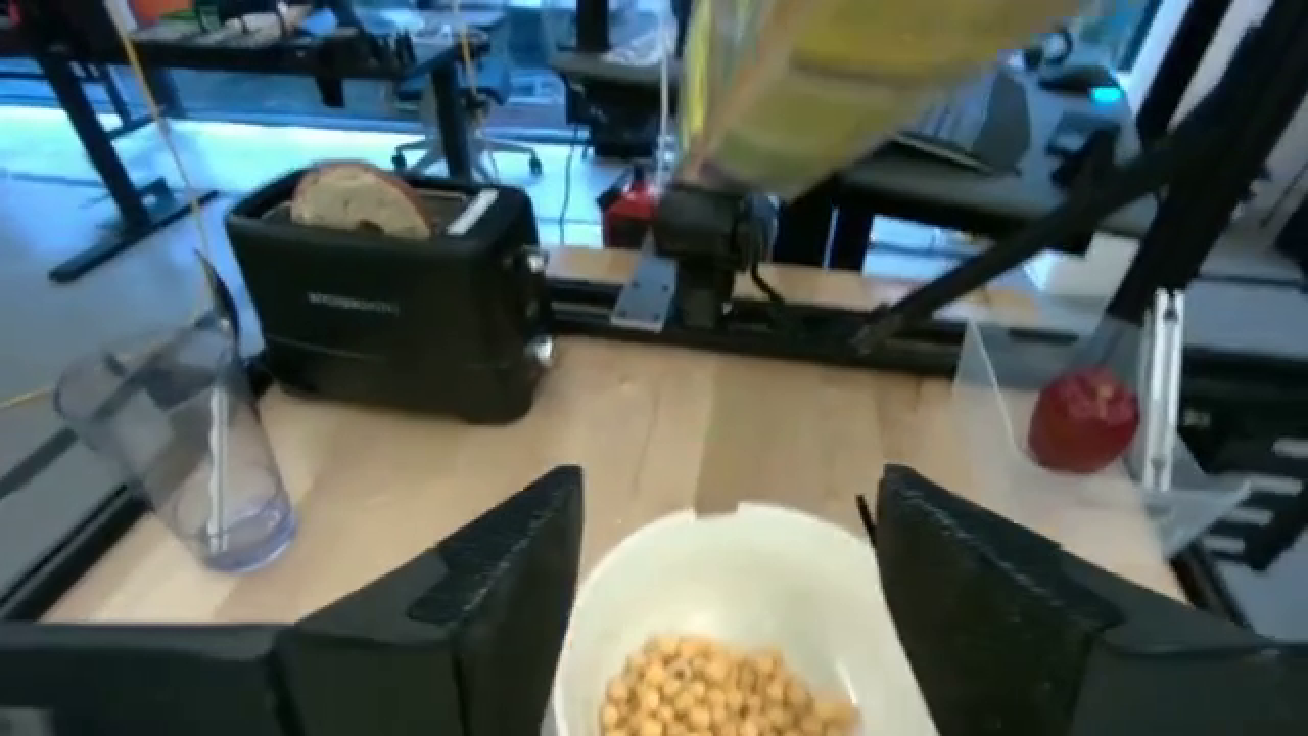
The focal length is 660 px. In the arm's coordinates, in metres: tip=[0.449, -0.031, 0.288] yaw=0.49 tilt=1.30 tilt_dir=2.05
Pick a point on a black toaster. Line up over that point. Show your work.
Black toaster: at (405, 324)
Going straight down, the gripper lands: below the picture
Offset right in the picture ≈ -0.193 m
Offset up in the picture ≈ 0.342 m
Picture right, in the arm's axes = (cos(yaw), sin(yaw)) = (cos(0.49), sin(0.49)) = (0.882, 0.471)
Picture up, in the arm's axes = (-sin(yaw), cos(yaw)) = (-0.471, 0.882)
Move = offset right × picture right + offset up × picture up = -0.193 × (0.882, 0.471) + 0.342 × (-0.471, 0.882) = (-0.331, 0.211) m
Goal = tip + move = (0.449, -0.031) + (-0.331, 0.211) = (0.118, 0.180) m
Length of the move = √((-0.331)² + 0.211²) = 0.393 m
Lined up already (within 0.02 m)? 0.393 ≥ 0.02, so no
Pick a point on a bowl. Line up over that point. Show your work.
Bowl: at (757, 575)
Going straight down, the gripper lands: below the picture
Offset right in the picture ≈ 0.052 m
Offset up in the picture ≈ 0.159 m
Picture right, in the arm's axes = (cos(yaw), sin(yaw)) = (cos(0.49), sin(0.49)) = (0.882, 0.471)
Picture up, in the arm's axes = (-sin(yaw), cos(yaw)) = (-0.471, 0.882)
Move = offset right × picture right + offset up × picture up = 0.052 × (0.882, 0.471) + 0.159 × (-0.471, 0.882) = (-0.029, 0.165) m
Goal = tip + move = (0.449, -0.031) + (-0.029, 0.165) = (0.420, 0.134) m
Length of the move = √((-0.029)² + 0.165²) = 0.168 m
Lined up already (within 0.02 m)? 0.168 ≥ 0.02, so no
